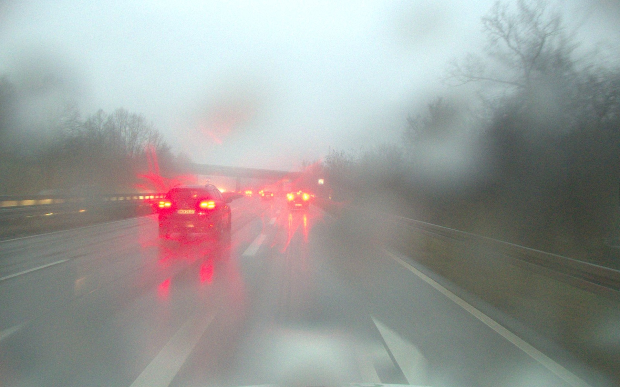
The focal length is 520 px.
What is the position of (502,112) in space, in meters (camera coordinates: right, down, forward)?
(7.00, -2.77, 19.48)

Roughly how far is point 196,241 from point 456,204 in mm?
22098

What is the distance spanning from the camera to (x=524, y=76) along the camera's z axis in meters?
18.4

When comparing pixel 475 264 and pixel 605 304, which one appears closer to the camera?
pixel 605 304

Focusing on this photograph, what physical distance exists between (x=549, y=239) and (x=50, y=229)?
18378mm

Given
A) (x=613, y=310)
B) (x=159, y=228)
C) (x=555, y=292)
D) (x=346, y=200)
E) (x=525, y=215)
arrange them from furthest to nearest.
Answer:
(x=346, y=200)
(x=525, y=215)
(x=159, y=228)
(x=555, y=292)
(x=613, y=310)

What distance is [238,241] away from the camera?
48.0 feet

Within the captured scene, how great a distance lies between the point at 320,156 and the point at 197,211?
49.7 meters

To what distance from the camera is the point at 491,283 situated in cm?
846

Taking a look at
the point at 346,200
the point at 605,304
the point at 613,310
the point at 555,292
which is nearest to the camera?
the point at 613,310

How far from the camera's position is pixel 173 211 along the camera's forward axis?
47.0 feet

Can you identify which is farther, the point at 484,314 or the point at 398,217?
the point at 398,217

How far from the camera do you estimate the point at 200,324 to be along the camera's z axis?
19.8 feet

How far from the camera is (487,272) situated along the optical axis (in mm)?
9670

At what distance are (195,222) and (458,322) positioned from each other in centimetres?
964

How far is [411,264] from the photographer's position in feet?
35.9

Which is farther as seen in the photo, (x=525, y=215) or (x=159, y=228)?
(x=525, y=215)

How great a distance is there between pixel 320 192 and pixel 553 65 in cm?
4534

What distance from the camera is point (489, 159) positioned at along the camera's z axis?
20.6 metres

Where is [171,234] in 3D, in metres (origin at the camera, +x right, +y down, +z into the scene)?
(-3.96, 1.16, 14.36)

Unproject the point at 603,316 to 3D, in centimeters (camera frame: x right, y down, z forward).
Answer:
(339, 142, 613)

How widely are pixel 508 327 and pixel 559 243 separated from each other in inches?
545

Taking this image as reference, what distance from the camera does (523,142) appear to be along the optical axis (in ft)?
57.9
